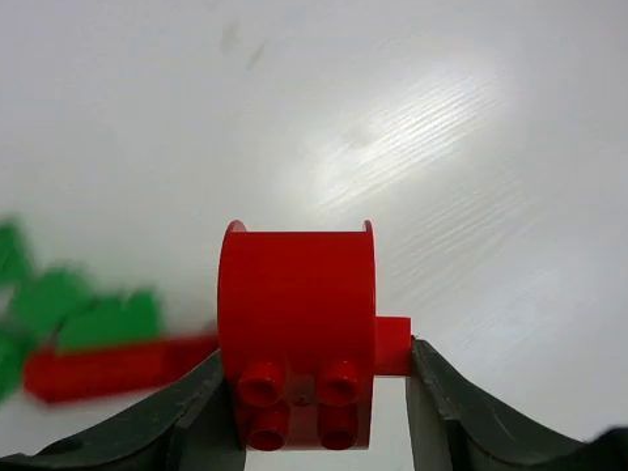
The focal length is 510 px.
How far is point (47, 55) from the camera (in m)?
0.261
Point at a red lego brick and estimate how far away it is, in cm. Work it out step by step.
Location: (55, 378)
Edge pixels: (118, 347), (122, 393)
Apparent span = sqrt((122 - 118)^2 + (393 - 347)^2) = 46 px
True span: about 2.3 cm
Distance from the camera = focal length * true span / apparent span = 510 * 2.3 / 46 = 25.5 cm
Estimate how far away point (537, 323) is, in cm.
34.6
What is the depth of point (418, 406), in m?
0.121
